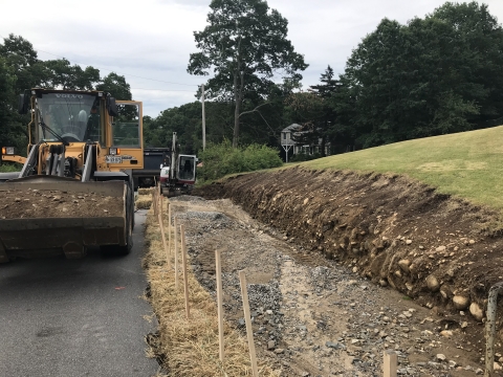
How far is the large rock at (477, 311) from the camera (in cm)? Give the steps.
Edge pixels: (470, 303), (482, 319)
Physical span ≈ 25.0 cm
Span in pixels = √((482 - 470)² + (319 - 303)²) = 20 px
Focal length ≈ 420 px
Depth = focal length · physical span / span in pixels = 420 · 25.0 / 20 = 525.0 cm
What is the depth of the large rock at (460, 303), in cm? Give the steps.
Edge pixels: (452, 302), (469, 302)
Physical span ≈ 22.0 cm
Span in pixels = 469 - 452 = 17 px
Depth = focal length · physical span / span in pixels = 420 · 22.0 / 17 = 543.5 cm
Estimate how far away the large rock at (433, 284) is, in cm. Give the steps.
Edge pixels: (428, 275), (436, 291)
Physical span ≈ 25.1 cm
Span in pixels = √((436 - 428)² + (291 - 275)²) = 18 px
Depth = focal length · physical span / span in pixels = 420 · 25.1 / 18 = 585.7 cm
